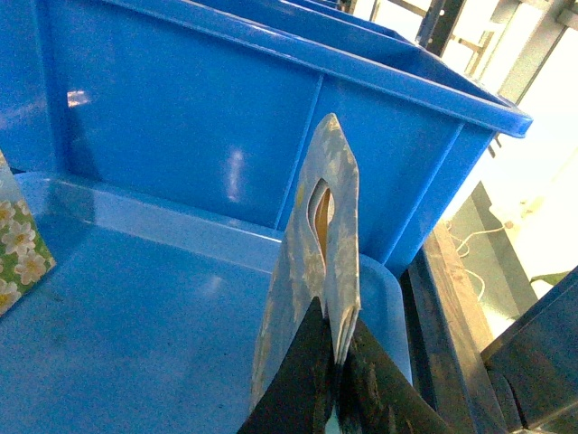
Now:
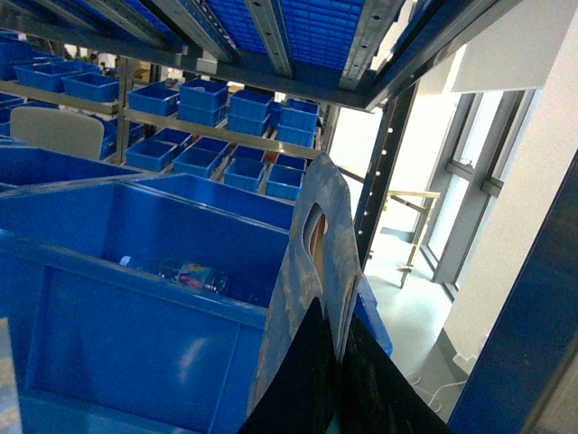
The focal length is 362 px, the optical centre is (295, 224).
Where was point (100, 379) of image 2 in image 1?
[140, 164]
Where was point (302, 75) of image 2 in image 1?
out of view
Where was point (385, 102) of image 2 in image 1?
out of view
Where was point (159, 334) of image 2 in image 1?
[208, 99]
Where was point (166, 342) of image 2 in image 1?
[218, 111]
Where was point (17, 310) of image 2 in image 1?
[17, 66]
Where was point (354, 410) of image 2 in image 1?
on the gripper
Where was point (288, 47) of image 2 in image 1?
out of view
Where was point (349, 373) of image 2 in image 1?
on the gripper
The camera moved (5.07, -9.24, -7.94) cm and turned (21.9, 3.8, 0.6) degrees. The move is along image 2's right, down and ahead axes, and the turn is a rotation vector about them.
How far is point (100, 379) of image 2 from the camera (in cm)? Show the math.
Same point in image 1: (140, 164)
Lens distortion: small
Without the rotation = (140, 164) rotated by (-21.9, -3.8, -0.6) degrees = (109, 306)
Parallax in y = 306 - 379 = -73 px
Pixels from centre = 306 - 224 = 82 px
Depth = (focal length * move down - pixels from centre * move ahead) / parallax = (362 * (-9.24) - 82 * (-7.94)) / (-73) = (-3344.88 - (-651.08)) / (-73) = -2693.8 / (-73) = 36.9 cm
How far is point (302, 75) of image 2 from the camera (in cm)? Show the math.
Same point in image 1: out of view, so can't triangulate
Depth ≈ 82.8 cm
